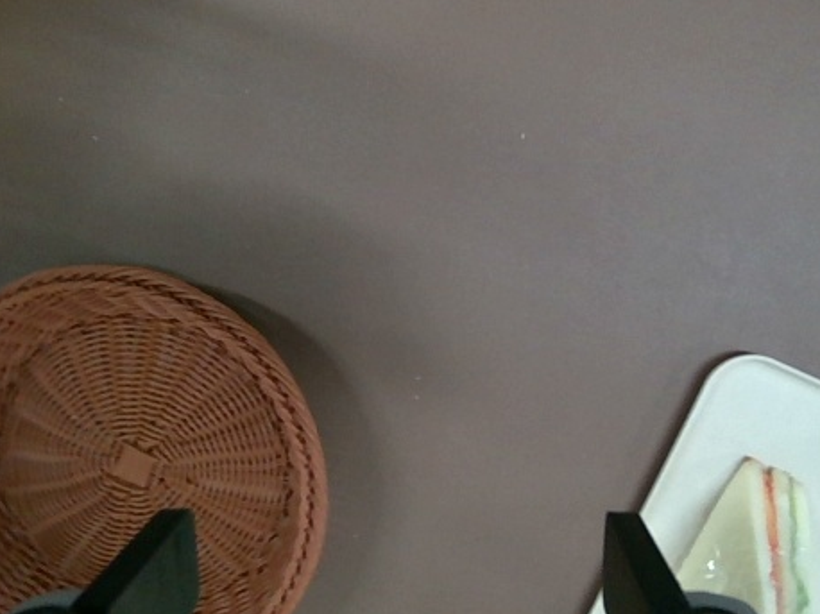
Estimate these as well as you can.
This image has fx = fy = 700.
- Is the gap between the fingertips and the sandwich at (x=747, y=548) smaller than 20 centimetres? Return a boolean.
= False
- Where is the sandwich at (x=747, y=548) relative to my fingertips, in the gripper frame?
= 20.3 centimetres right, 15.9 centimetres down and 26.4 centimetres forward
